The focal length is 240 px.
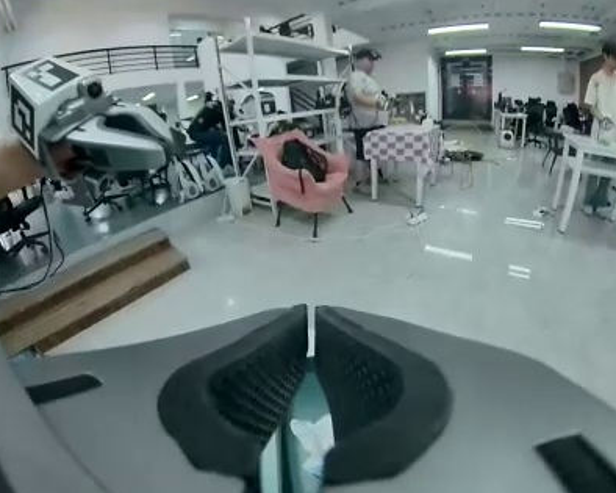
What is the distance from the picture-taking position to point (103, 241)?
6.671 feet

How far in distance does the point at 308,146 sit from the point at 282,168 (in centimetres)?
52.2

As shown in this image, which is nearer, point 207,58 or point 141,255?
point 141,255

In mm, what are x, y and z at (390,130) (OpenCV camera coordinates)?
(926, -1247, 2295)

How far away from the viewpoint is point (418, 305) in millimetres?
1495

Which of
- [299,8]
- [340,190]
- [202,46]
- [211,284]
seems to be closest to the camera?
[211,284]

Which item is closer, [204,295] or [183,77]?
[204,295]

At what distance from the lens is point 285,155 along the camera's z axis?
7.733 ft

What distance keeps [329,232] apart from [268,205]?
107.0cm

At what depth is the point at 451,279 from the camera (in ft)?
5.327

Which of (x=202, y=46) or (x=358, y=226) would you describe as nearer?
(x=358, y=226)

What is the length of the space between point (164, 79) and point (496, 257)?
34.439 feet

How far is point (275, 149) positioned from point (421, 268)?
179.8 cm

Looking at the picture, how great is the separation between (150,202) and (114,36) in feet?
25.062

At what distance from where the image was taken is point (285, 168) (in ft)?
6.914

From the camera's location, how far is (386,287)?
1681 mm

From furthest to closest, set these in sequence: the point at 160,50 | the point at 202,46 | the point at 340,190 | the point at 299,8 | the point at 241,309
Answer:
the point at 202,46 → the point at 160,50 → the point at 299,8 → the point at 340,190 → the point at 241,309

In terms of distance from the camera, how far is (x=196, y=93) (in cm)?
797.5

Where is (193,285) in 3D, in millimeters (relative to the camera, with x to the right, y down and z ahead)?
(-968, 360, 1930)

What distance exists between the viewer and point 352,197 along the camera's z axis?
307.4 cm

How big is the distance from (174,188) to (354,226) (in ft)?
7.214

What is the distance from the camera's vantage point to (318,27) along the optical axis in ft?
10.460

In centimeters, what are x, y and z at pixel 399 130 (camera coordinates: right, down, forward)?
(102.0, -122.9, 225.2)
